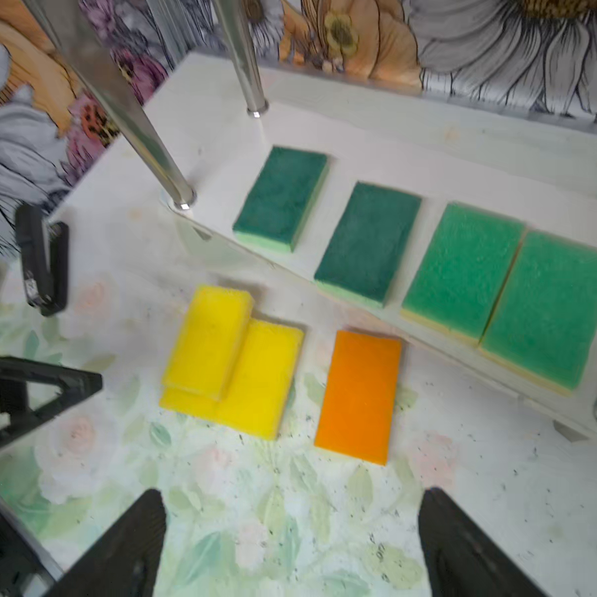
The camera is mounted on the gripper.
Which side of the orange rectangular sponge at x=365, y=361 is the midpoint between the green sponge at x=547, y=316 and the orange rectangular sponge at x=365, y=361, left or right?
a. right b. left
a
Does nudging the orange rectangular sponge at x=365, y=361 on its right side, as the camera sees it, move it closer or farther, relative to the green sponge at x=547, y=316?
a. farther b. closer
a
